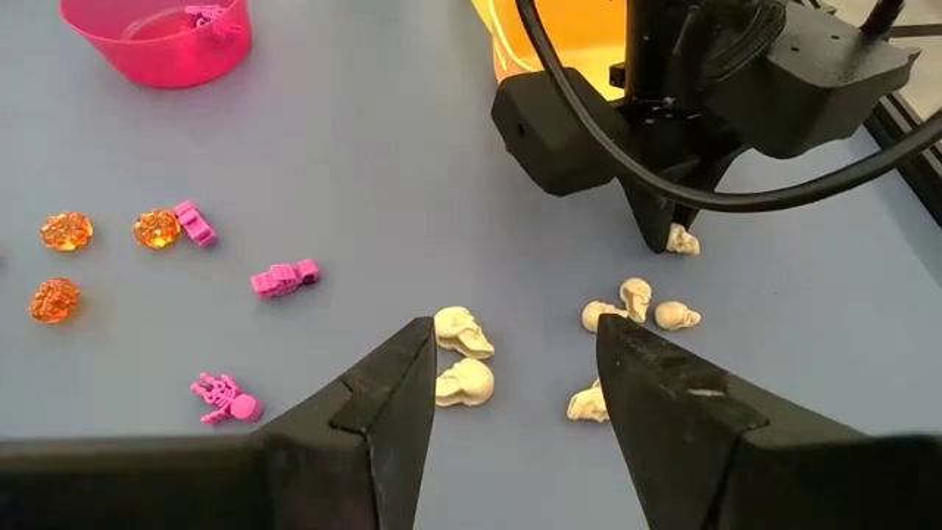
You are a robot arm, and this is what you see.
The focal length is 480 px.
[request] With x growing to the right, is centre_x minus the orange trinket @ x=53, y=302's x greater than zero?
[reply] yes
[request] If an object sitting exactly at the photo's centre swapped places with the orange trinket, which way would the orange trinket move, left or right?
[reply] right
